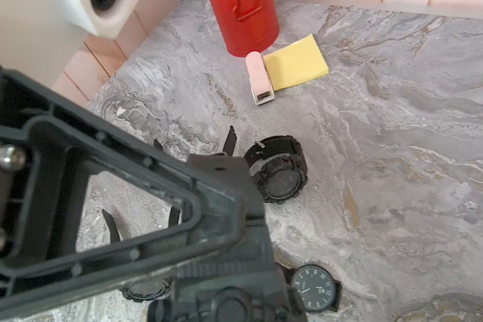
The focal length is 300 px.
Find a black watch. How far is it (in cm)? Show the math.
Position in the image: (281, 175)
Edge pixels: (267, 137), (289, 198)
Apparent size = sqrt((289 - 267)**2 + (198 - 137)**2) = 65 px
Actual size ~ 7.6 cm
Distance = focal length * actual size / apparent size = 300 * 7.6 / 65 = 35.1 cm
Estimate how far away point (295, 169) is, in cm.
31.2
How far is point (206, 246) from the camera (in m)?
0.090
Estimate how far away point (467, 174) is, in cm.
28.9
